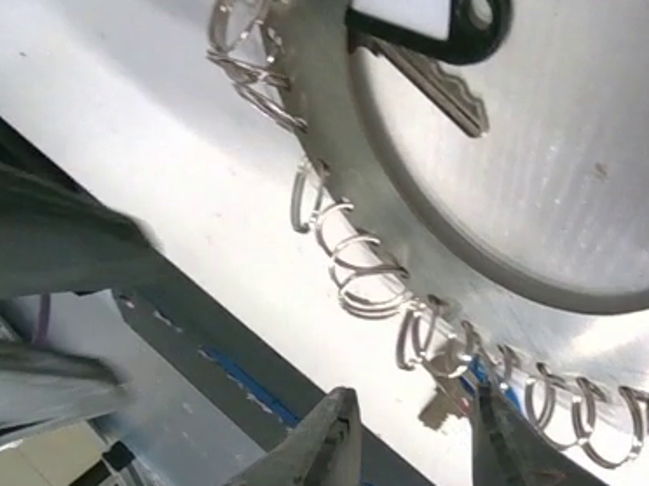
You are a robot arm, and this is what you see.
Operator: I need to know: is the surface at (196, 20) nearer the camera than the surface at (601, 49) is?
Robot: no
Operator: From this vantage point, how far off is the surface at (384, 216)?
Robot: Around 19.1 centimeters.
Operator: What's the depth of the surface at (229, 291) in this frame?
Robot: Depth: 31.4 centimeters.
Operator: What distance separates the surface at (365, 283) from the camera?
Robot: About 22.2 centimeters.
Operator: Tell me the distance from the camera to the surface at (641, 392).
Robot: It's 15.8 centimeters away.
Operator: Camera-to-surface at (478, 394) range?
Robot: I'd estimate 13.8 centimeters.
